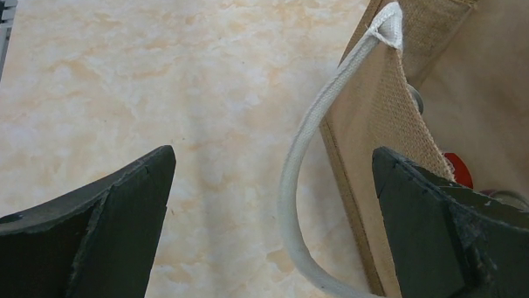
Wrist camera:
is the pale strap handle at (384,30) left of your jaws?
No

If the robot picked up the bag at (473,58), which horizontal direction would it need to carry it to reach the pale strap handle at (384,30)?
Left

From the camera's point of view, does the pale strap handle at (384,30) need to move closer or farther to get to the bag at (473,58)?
Farther

